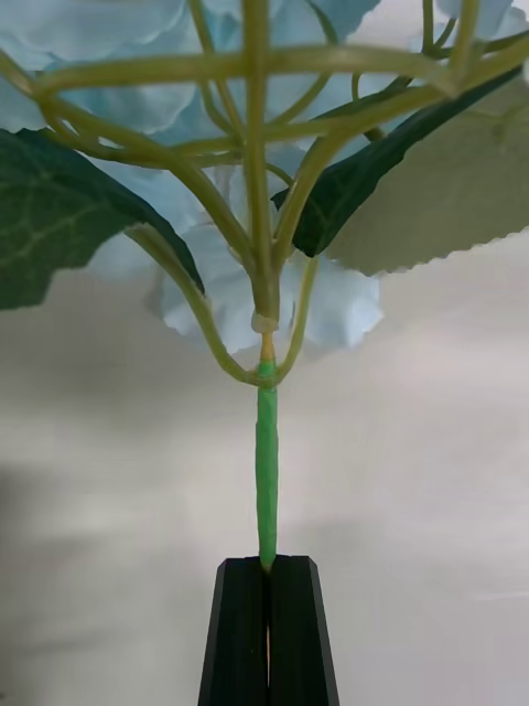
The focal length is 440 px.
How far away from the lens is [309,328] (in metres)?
0.129

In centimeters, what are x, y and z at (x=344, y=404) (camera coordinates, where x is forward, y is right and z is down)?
(13.4, 2.6, 1.5)

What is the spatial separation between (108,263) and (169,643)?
123 mm

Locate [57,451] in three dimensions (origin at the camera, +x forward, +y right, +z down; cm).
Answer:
(12.8, -6.0, 2.9)

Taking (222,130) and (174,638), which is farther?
(174,638)

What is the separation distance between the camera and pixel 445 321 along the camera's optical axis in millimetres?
133

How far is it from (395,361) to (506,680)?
0.126m

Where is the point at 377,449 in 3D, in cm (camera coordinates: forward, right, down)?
(13.7, 3.8, 3.0)

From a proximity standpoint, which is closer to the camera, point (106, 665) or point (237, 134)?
point (237, 134)

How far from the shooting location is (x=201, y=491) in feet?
0.439

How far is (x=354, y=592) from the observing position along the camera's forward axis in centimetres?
14.4

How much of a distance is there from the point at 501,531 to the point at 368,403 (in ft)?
0.219

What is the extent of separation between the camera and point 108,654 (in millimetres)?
139

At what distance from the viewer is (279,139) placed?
4.45 inches

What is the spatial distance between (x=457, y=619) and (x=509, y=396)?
0.080 meters

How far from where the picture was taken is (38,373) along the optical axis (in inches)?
4.89

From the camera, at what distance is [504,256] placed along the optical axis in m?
0.131

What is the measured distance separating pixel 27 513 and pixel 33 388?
0.039m

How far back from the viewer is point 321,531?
13.9cm

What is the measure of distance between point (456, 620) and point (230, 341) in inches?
4.94

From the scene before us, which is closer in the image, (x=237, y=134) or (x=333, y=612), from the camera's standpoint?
(x=237, y=134)
